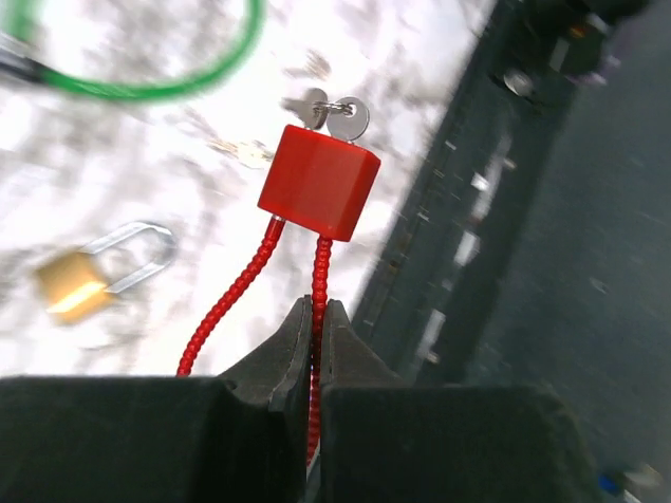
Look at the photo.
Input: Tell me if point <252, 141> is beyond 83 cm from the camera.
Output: No
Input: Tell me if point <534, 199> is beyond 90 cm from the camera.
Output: No
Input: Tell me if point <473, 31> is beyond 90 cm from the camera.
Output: No
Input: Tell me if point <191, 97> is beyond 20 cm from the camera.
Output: Yes
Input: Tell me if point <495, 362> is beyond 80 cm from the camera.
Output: No
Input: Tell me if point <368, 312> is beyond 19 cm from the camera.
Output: Yes
